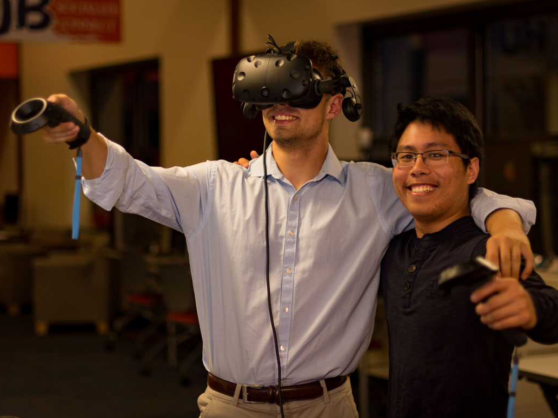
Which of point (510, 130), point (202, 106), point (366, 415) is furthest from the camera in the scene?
point (202, 106)

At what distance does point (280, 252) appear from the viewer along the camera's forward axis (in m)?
1.78

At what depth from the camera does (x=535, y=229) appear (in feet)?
15.5

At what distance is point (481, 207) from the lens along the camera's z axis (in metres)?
1.68

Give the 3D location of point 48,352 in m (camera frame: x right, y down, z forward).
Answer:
(-1.95, 1.22, 6.03)

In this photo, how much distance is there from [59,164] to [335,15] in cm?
475

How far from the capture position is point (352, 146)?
220 inches

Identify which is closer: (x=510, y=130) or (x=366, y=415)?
(x=366, y=415)

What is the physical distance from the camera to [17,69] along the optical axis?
288 inches

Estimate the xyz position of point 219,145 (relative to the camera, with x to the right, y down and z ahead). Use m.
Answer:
(-0.42, -0.45, 4.98)

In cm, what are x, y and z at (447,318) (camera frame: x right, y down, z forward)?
(38, 24, 157)

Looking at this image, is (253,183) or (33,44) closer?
(253,183)

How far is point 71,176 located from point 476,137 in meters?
7.74

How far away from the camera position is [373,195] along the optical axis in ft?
6.16

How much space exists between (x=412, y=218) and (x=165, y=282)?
3.65 metres

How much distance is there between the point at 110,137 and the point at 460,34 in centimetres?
476

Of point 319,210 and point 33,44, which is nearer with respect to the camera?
point 319,210

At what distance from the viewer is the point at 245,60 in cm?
171

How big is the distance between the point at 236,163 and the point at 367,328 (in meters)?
0.57

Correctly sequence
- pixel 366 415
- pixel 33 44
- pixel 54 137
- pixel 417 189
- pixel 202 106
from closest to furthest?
pixel 54 137
pixel 417 189
pixel 366 415
pixel 202 106
pixel 33 44

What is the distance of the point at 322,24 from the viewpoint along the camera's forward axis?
5574 millimetres

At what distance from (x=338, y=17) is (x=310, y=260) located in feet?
13.3

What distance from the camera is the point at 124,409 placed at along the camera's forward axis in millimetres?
4478
